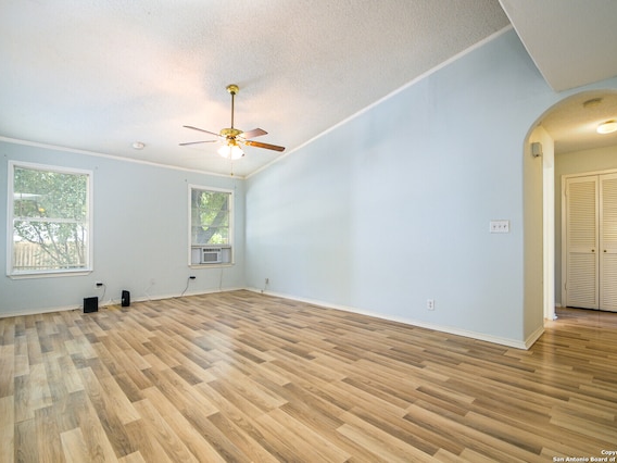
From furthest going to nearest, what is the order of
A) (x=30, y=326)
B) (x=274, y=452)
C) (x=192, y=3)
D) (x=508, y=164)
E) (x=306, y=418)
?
1. (x=30, y=326)
2. (x=508, y=164)
3. (x=192, y=3)
4. (x=306, y=418)
5. (x=274, y=452)

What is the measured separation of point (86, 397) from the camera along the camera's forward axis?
2075mm

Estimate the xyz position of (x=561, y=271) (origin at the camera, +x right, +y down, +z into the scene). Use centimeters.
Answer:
(446, 70, 538)

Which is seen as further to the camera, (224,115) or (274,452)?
(224,115)

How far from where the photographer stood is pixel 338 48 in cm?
309

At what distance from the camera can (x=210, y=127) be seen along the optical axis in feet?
14.8

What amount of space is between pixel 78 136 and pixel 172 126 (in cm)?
155

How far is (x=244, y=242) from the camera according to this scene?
7.15m

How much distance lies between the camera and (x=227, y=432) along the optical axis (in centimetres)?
172

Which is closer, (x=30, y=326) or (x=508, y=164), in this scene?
(x=508, y=164)

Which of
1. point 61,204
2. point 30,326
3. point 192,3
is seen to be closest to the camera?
point 192,3

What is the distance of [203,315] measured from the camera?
14.8 ft

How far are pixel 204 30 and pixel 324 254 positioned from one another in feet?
11.8

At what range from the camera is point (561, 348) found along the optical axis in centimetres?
313

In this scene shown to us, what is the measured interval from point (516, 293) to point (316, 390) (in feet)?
7.64

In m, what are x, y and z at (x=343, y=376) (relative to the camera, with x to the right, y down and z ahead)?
(0.29, 1.19, 2.44)

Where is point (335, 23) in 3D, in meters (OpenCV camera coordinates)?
(0.24, -1.93, 2.76)

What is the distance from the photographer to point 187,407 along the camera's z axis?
1.97 metres

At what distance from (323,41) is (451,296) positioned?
3147mm

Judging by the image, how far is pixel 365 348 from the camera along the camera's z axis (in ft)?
10.2

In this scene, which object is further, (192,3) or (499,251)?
(499,251)

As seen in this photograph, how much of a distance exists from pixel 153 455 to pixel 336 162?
14.4ft

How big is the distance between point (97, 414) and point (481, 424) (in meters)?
2.40
